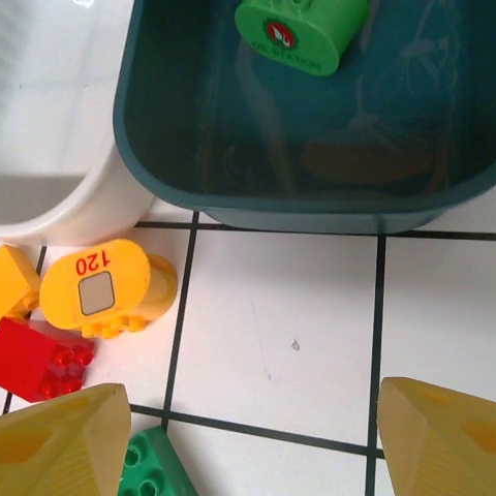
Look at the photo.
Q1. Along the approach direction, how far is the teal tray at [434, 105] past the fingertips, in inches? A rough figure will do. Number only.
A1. 6

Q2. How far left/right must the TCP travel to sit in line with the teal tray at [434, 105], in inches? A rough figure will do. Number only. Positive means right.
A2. +4

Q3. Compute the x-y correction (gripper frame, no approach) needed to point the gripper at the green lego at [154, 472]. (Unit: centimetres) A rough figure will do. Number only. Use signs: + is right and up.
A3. [-4, -10]

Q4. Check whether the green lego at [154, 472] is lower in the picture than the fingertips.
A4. Yes

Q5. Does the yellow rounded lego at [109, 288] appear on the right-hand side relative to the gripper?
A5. No

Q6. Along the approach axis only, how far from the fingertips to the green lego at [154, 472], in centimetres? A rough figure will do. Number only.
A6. 5

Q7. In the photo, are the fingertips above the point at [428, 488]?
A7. Yes

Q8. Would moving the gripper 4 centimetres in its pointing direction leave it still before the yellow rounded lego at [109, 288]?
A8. Yes

